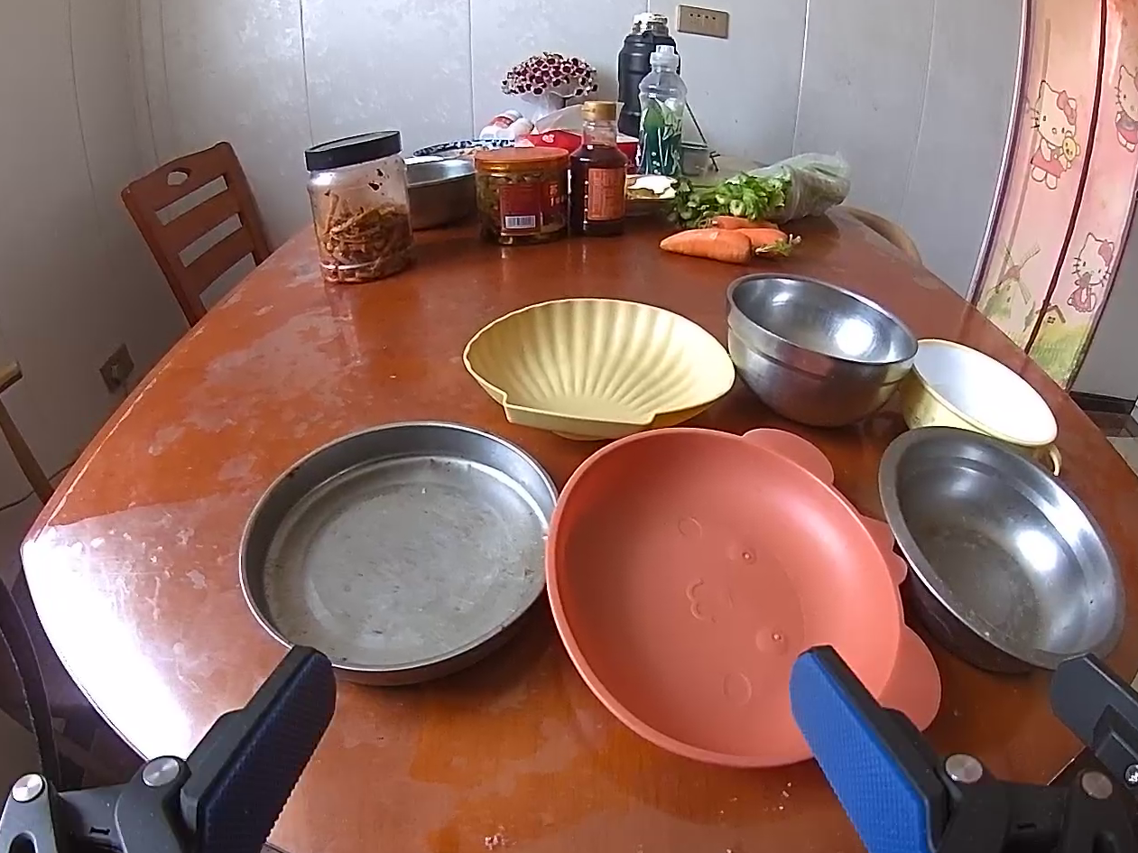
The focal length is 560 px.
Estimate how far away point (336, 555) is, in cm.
23.0
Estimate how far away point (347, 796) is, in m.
0.156
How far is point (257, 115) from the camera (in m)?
0.953
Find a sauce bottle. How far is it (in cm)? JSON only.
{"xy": [599, 168], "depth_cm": 49.9}
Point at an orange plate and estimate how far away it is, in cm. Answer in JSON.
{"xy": [705, 555], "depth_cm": 22.7}
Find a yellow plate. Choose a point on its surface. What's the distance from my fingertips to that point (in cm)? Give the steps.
Where the fingertips would meet: pixel (566, 636), depth ≈ 13.1 cm
Yellow plate: pixel (579, 367), depth ≈ 33.7 cm
Ahead = object depth − fingertip depth = 33.7 − 13.1 = 20.6 cm
Right of the fingertips ≈ 0.8 cm
Down from the fingertips ≈ -11.1 cm
Total distance = √(ahead² + right² + down²) = √(20.6² + 0.8² + (-11.1)²) = 23.4 cm
